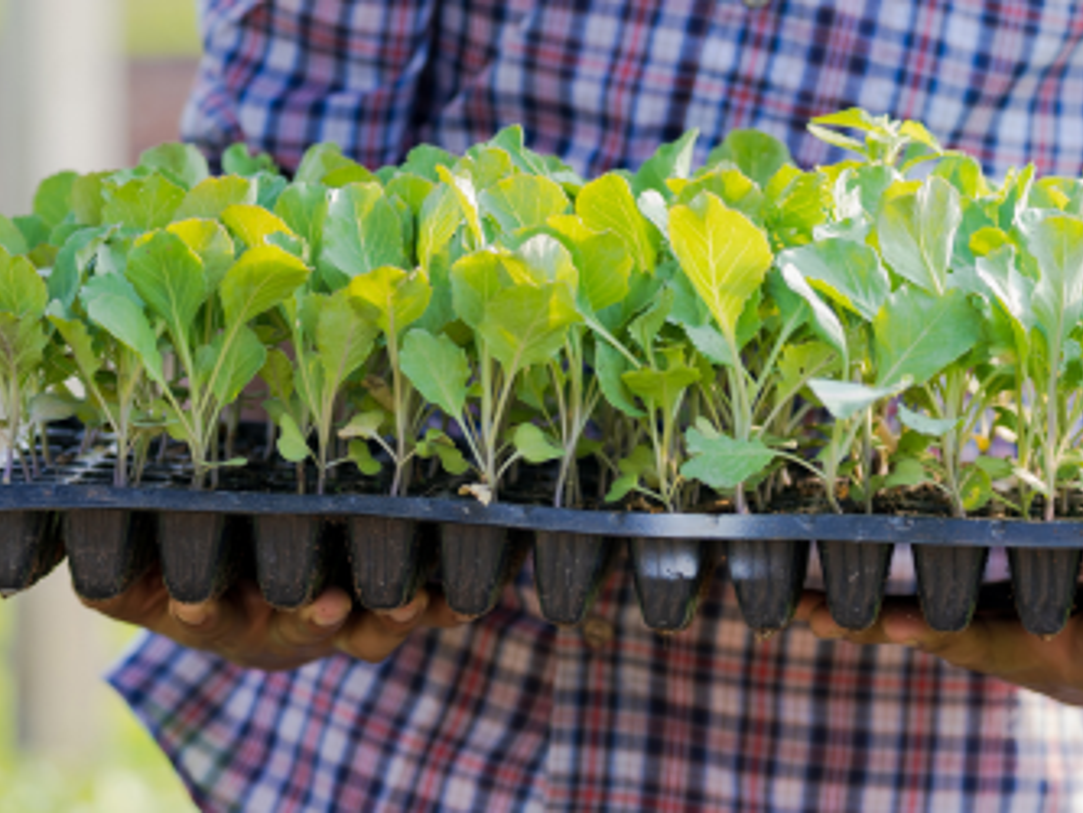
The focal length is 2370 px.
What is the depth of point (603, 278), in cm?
90.0
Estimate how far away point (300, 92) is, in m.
1.22
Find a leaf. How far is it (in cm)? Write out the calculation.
Location: (720, 258)
Edge pixels: (697, 199), (736, 343)
Size in the image = sqrt((736 - 697)^2 + (343 - 199)^2) = 149 px
True size: about 5.5 cm
Distance from the camera = focal length * true size / size in the image = 2370 * 5.5 / 149 = 87.5 cm
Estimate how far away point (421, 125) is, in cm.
126.6
